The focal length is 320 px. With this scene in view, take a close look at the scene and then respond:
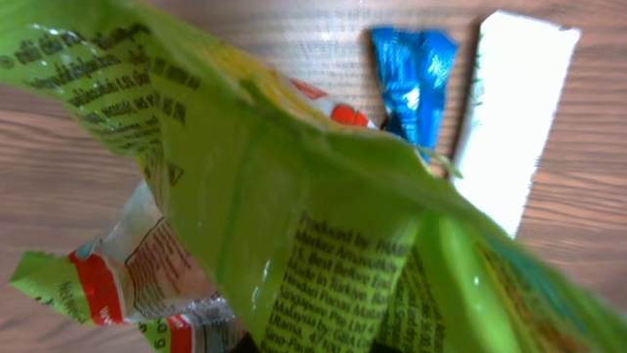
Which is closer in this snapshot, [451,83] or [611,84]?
[451,83]

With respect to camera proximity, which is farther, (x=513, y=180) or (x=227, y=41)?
(x=513, y=180)

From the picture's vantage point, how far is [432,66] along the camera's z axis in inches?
7.97

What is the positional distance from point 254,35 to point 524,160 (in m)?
0.21

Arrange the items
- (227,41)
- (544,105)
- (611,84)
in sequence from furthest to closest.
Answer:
(611,84) → (544,105) → (227,41)

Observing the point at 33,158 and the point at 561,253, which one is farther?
the point at 561,253

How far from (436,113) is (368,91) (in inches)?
1.94

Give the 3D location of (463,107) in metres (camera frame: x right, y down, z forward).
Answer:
(0.113, -0.052, 0.241)

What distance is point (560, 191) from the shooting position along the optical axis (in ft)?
0.93

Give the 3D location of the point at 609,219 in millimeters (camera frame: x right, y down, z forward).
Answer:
(285, 41, 304)

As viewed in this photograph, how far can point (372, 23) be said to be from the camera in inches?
8.27

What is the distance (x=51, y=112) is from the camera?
20.0 centimetres

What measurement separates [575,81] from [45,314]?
1.487 ft

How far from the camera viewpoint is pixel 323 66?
21.5 centimetres

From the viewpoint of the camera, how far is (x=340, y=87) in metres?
0.22

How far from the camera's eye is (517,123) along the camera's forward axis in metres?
0.22

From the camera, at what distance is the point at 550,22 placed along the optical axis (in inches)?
8.95

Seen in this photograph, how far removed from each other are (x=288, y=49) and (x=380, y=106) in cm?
7.5

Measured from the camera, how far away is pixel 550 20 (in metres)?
0.23

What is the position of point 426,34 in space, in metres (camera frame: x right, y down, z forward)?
(0.072, -0.091, 0.203)

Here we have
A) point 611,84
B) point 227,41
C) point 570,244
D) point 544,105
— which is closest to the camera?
point 227,41

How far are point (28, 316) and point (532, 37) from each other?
426 millimetres
